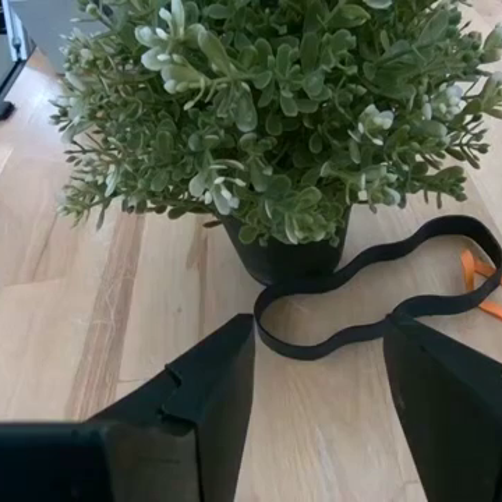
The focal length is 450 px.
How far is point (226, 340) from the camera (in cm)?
8.7
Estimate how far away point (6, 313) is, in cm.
28.6
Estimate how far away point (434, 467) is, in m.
0.080
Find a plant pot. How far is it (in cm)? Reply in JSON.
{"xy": [279, 262], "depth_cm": 25.4}
